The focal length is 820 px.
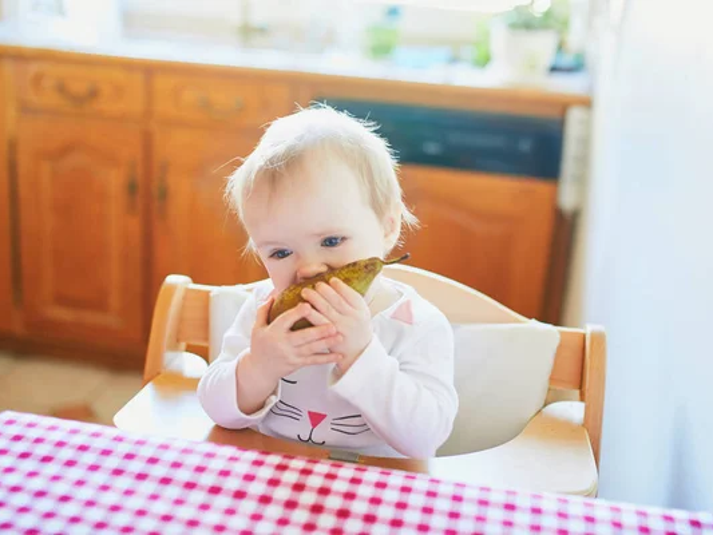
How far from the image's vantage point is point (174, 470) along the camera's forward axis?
62cm

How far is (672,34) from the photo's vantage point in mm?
1218

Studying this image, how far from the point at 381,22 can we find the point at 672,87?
1564 mm

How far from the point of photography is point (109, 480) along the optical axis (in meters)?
0.60

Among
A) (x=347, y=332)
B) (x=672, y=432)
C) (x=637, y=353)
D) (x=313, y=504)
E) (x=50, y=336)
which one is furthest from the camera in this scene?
(x=50, y=336)

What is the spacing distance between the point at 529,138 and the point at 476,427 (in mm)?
1161

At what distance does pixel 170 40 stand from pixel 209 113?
0.79 metres

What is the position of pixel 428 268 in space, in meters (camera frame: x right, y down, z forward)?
(0.20, 0.00, 2.25)

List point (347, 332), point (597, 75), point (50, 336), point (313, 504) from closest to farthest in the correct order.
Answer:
1. point (313, 504)
2. point (347, 332)
3. point (597, 75)
4. point (50, 336)

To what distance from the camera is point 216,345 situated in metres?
1.08

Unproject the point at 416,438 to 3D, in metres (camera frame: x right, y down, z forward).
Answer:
(0.06, 0.18, 0.86)

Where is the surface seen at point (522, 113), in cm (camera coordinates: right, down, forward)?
(42, -39, 207)

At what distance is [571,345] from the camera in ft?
3.34

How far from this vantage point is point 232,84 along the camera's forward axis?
7.16ft

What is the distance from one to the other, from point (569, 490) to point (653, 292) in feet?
1.44

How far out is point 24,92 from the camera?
7.64 feet

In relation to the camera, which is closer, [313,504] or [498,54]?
[313,504]

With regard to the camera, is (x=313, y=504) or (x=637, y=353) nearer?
(x=313, y=504)

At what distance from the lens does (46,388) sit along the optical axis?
246 cm

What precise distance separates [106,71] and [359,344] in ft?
5.60

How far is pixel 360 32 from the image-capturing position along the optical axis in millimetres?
2736

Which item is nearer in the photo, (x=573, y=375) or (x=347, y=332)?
(x=347, y=332)

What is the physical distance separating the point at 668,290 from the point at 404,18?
6.23 ft
